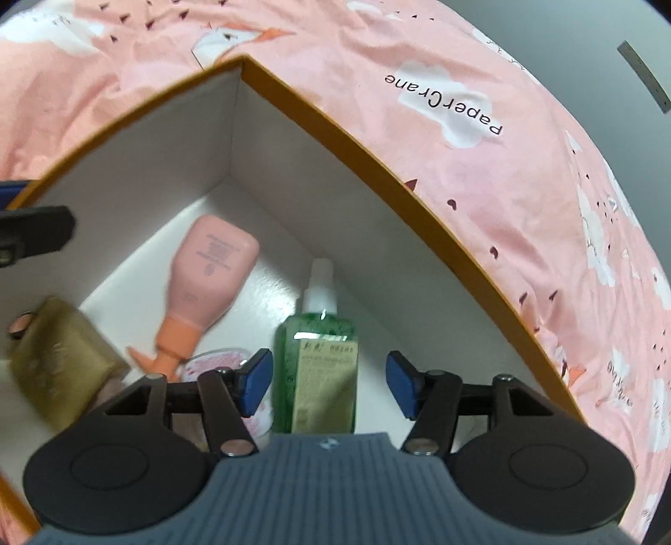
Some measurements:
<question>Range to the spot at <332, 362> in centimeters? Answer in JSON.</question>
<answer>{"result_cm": 18.6}</answer>
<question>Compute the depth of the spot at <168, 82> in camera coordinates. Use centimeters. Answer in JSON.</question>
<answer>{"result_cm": 21.5}</answer>
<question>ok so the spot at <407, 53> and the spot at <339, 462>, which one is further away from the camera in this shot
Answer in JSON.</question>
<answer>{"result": "spot at <407, 53>"}</answer>
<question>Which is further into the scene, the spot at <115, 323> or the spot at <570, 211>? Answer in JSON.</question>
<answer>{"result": "spot at <570, 211>"}</answer>
